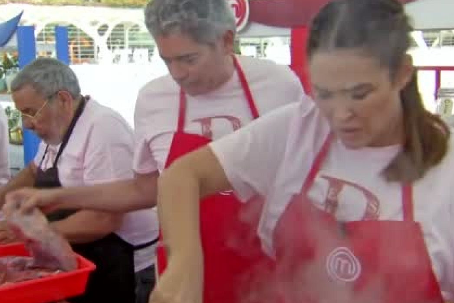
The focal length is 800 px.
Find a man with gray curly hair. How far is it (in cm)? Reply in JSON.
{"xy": [191, 125], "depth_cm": 221.8}
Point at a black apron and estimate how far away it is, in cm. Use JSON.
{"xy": [106, 259], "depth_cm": 241.2}
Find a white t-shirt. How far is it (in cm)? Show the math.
Pixel: (206, 108)
Endpoints: (135, 136), (295, 75)
Span in pixels = √((295 - 135)² + (136 - 75)²) = 171 px
Real span ≈ 47.5 cm
Distance from the camera = focal length × real span / span in pixels = 800 × 47.5 / 171 = 222.2 cm
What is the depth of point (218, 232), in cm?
216.1
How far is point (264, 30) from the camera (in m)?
3.28
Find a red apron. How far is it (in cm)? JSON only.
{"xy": [224, 241], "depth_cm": 216.0}
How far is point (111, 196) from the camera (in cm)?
226.2
